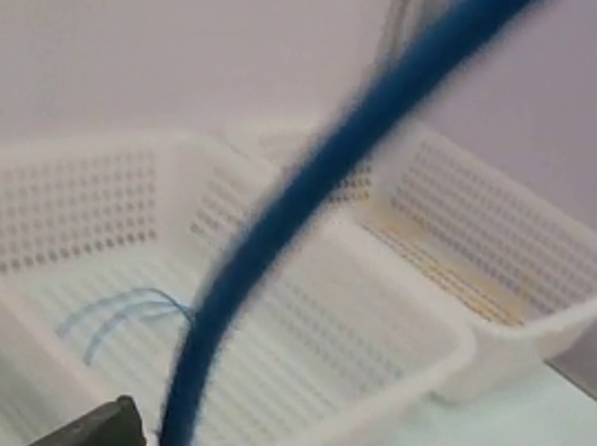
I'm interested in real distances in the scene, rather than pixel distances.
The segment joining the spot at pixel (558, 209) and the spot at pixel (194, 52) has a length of thirty-seven centimetres.
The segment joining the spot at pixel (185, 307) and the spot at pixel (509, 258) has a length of thirty-four centimetres.
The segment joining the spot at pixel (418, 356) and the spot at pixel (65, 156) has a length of thirty-one centimetres.
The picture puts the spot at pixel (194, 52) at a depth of seventy-eight centimetres.
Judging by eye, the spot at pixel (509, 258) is eighty-six centimetres from the camera.
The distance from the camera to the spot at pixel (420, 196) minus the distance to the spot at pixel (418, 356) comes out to thirty-two centimetres.
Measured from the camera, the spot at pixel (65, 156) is seventy centimetres away.
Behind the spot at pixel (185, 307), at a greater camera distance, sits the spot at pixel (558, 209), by eleven centimetres.
